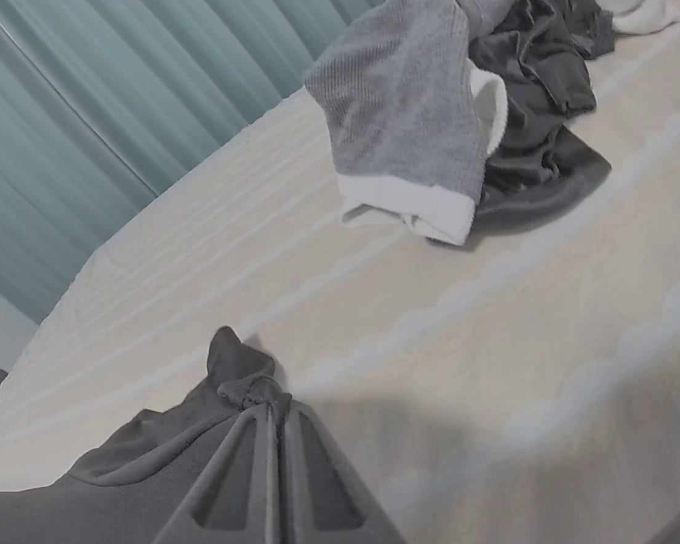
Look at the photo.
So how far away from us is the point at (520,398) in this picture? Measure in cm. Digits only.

12.7

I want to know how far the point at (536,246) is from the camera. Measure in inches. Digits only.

6.6

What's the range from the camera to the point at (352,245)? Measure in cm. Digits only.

25.5

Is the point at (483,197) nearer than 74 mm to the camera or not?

No

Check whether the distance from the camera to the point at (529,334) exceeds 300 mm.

No

